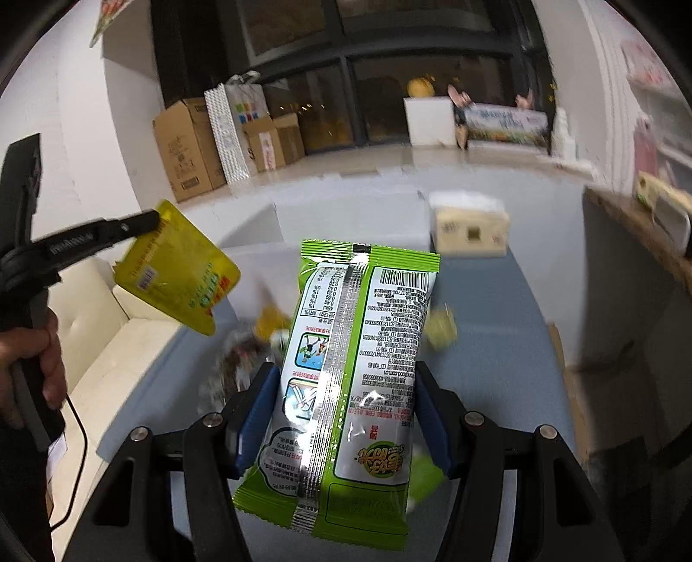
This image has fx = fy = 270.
How far is the large green-and-white snack bag at pixel (355, 355) located from the point at pixel (469, 231)? Measure in centimeters. Format: JSON
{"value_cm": 38.4}
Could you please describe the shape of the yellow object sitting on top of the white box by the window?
It is roughly round, like a ball.
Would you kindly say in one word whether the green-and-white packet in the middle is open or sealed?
Sealed
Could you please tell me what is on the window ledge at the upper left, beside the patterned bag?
They are brown cardboard boxes.
